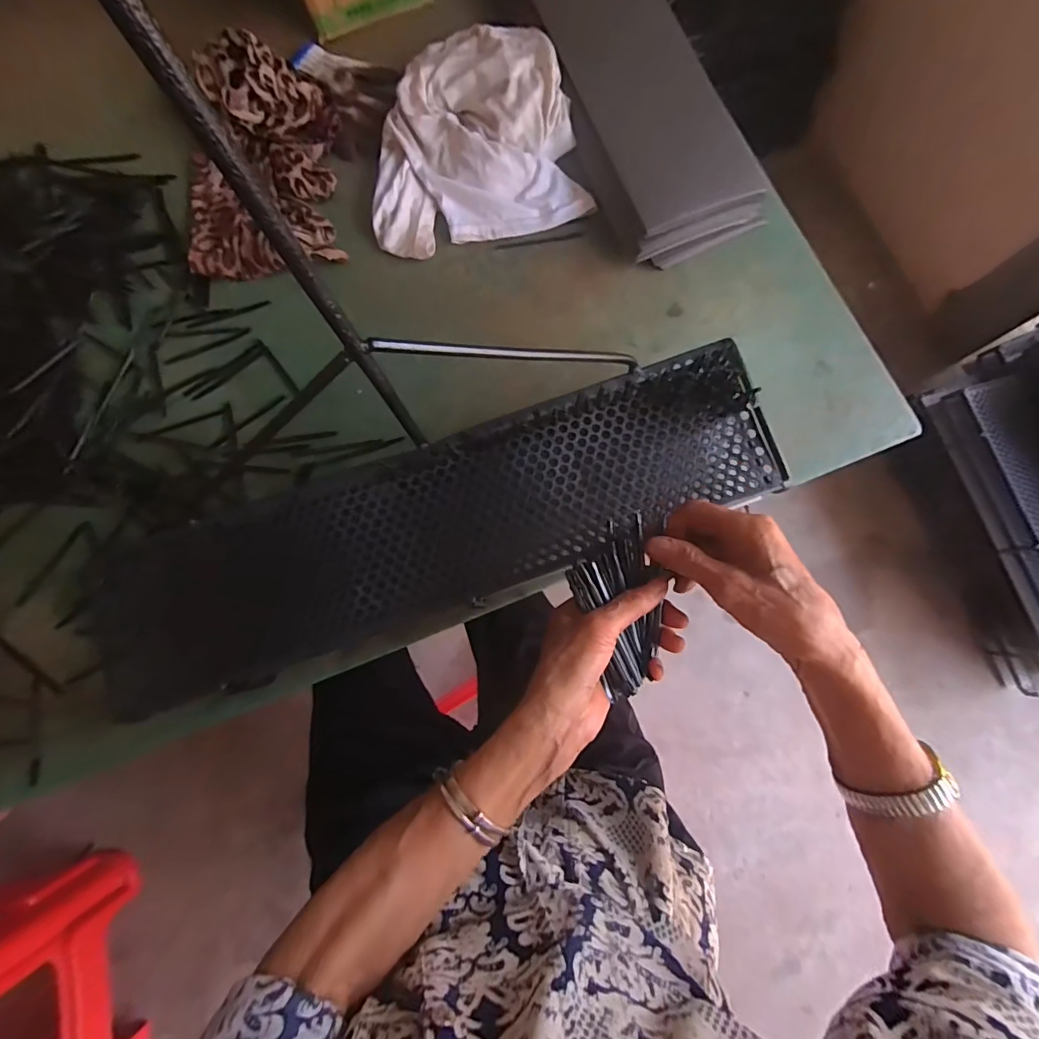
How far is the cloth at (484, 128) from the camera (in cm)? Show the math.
Opposite edges: (482, 25), (482, 241)
Physical size ≈ 25.1 cm
Size in the image = 241 − 25 = 216 px
Focal length ≈ 490 px
Distance from the camera = focal length × physical size / size in the image = 490 × 25.1 / 216 = 56.9 cm
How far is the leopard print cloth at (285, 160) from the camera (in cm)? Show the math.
Opposite edges: (246, 28), (244, 280)
Physical size ≈ 28.6 cm
Size in the image = √((246 − 244)² + (280 − 28)²) = 252 px
Distance from the camera = focal length × physical size / size in the image = 490 × 28.6 / 252 = 55.6 cm
